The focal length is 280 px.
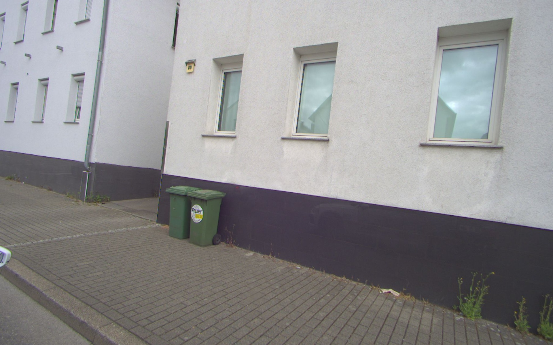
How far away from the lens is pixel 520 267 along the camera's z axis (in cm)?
317

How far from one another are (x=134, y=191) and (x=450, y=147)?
8.47m

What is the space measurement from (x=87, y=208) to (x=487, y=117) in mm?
8456

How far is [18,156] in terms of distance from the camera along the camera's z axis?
33.2 ft

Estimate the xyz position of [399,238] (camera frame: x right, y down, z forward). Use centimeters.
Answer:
(162, 75, 379)

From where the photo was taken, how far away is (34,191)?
342 inches

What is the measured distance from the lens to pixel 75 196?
7840 mm

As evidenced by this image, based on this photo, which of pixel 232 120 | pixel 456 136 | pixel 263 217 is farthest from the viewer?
pixel 232 120

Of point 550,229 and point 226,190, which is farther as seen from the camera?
point 226,190

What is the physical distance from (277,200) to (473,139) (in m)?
2.89

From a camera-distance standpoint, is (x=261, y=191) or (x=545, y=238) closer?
(x=545, y=238)

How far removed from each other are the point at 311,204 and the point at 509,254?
2466mm

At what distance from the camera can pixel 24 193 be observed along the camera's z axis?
320 inches

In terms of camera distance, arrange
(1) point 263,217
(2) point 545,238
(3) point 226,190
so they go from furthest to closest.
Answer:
(3) point 226,190, (1) point 263,217, (2) point 545,238

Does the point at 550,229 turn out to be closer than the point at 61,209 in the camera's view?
Yes

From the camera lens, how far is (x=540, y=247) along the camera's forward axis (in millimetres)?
3090

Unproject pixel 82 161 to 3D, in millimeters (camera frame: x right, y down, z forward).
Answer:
(-5511, -506, 8023)

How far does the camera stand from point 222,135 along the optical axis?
5.37 m

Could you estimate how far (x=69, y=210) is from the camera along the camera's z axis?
668 centimetres

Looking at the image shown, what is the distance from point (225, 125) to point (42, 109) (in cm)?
814

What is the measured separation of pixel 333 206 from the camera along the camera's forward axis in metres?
4.25

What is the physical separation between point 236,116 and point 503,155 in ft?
12.9

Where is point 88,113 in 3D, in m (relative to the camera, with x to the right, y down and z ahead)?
(-5.36, -1.80, 8.04)
